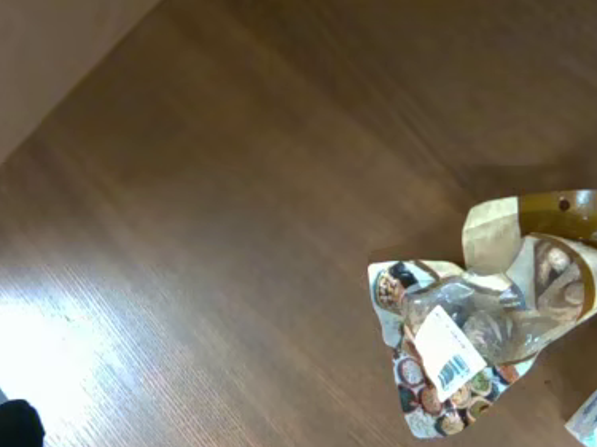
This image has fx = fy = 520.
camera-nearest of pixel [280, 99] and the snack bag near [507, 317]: snack bag near [507, 317]
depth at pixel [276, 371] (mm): 408
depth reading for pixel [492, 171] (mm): 402
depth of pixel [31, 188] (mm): 504
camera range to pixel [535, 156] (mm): 397
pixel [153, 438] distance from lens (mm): 421
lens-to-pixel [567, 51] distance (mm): 410
